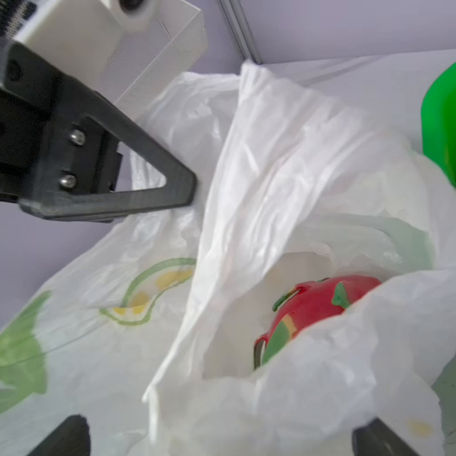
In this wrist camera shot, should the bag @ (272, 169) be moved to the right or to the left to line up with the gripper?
left
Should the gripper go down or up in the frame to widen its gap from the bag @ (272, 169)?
down
